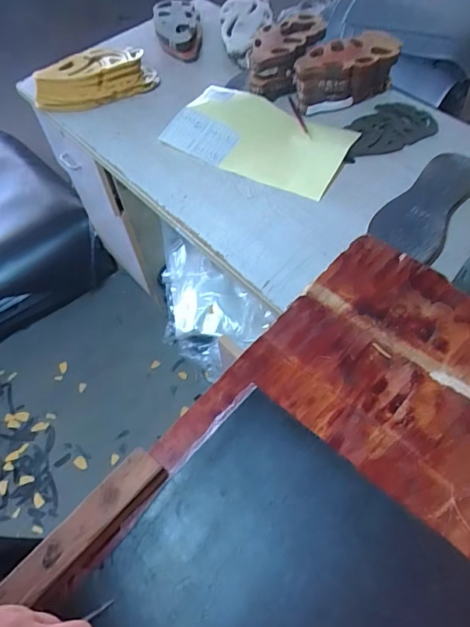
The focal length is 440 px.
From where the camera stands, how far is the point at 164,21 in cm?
108.4

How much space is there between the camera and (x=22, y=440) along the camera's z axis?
1.379m

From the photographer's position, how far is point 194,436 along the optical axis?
438 mm

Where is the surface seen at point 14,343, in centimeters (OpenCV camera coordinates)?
(-77.0, 10.5, 154.1)

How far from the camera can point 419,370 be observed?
45.4 cm

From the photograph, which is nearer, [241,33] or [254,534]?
[254,534]

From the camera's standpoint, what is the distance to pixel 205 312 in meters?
1.118

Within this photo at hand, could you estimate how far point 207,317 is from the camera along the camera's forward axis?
3.750 ft

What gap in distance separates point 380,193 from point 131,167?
18.97 inches

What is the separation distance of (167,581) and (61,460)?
1.102 m

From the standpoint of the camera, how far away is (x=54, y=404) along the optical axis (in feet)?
4.750

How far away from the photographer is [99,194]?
114.5 cm

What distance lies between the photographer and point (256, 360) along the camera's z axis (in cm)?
47.5

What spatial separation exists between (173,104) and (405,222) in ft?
1.912

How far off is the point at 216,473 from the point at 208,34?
3.429ft

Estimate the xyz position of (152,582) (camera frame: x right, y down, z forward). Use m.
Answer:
(-0.069, 0.225, 0.370)

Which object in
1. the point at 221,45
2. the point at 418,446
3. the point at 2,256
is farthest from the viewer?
the point at 2,256

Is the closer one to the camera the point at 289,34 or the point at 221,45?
the point at 289,34

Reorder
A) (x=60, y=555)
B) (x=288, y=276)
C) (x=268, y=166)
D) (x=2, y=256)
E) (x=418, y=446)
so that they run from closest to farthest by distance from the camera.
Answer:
(x=60, y=555) < (x=418, y=446) < (x=288, y=276) < (x=268, y=166) < (x=2, y=256)

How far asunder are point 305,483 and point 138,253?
989 mm

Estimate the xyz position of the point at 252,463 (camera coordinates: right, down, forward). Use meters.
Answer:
(0.017, 0.142, 0.418)

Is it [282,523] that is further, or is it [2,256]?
[2,256]

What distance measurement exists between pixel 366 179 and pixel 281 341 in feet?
1.455
